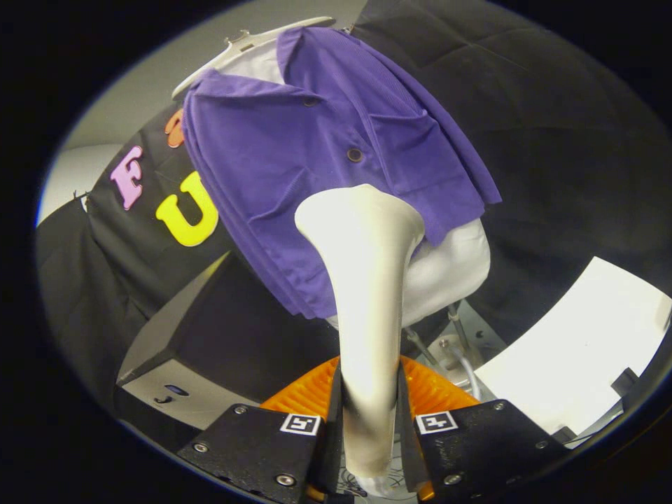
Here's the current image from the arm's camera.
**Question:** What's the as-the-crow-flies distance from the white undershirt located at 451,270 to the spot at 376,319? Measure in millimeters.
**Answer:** 275 mm

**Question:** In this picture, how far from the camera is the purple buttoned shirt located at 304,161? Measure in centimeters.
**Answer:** Depth: 29.8 cm.

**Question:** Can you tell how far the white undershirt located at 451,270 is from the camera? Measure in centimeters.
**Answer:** Somewhere near 33.5 cm.

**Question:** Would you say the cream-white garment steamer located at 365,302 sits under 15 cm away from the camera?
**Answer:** Yes

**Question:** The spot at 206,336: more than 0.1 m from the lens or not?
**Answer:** Yes

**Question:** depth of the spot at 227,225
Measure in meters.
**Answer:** It's roughly 0.357 m from the lens.

